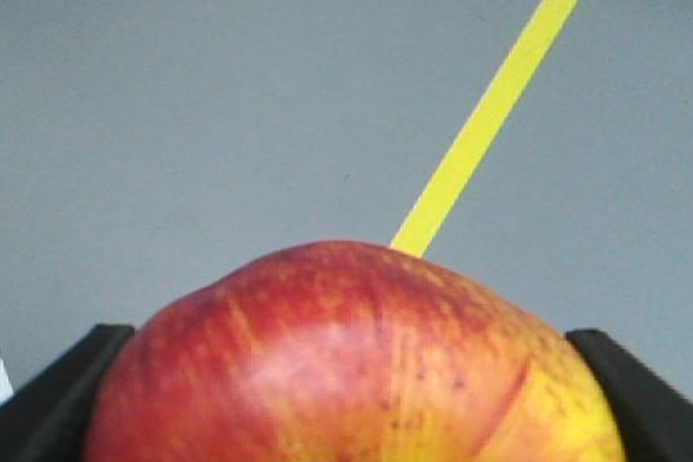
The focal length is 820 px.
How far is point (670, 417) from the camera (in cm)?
9.5
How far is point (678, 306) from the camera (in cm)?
111.1
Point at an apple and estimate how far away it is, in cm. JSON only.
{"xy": [343, 427], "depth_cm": 8.9}
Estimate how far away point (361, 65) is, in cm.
148.8
